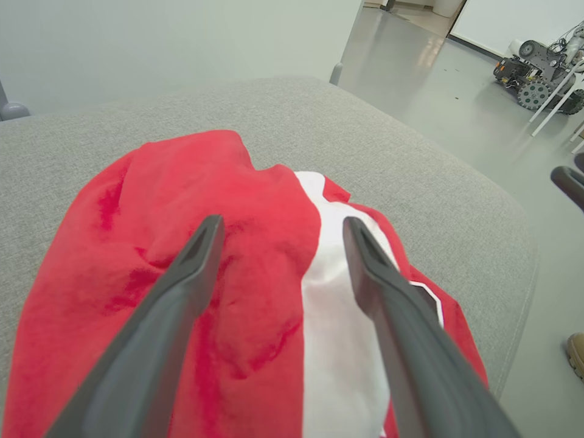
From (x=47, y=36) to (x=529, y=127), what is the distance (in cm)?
272.6

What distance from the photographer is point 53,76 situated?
1.636ft

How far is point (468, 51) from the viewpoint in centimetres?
344.9

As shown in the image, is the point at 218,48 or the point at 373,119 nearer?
the point at 373,119

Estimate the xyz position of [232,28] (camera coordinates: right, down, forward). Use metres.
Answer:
(-0.143, -0.463, 0.690)

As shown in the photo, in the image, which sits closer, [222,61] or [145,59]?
[145,59]

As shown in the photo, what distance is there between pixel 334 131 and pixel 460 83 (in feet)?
8.82

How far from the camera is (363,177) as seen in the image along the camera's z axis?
0.35m

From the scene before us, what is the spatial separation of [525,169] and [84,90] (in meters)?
2.01

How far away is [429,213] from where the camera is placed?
1.135 ft

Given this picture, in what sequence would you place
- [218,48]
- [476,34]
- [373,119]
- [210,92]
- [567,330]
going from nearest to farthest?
[210,92] < [373,119] < [218,48] < [567,330] < [476,34]

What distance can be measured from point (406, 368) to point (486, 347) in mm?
254

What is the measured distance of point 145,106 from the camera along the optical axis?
1.148 feet

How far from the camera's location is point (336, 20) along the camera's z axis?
92.8 cm

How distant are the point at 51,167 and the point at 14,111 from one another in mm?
418

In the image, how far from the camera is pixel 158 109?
34.7 centimetres

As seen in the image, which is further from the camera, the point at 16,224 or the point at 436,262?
the point at 436,262

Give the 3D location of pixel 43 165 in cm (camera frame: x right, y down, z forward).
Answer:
(-21.0, -4.6, 23.3)

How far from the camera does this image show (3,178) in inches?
8.41

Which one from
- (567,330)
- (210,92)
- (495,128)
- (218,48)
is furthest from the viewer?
(495,128)

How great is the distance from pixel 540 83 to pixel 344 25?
2.28 metres

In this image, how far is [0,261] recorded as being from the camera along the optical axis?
0.17 metres

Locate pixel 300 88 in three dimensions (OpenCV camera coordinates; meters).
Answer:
(0.015, -0.228, 0.510)
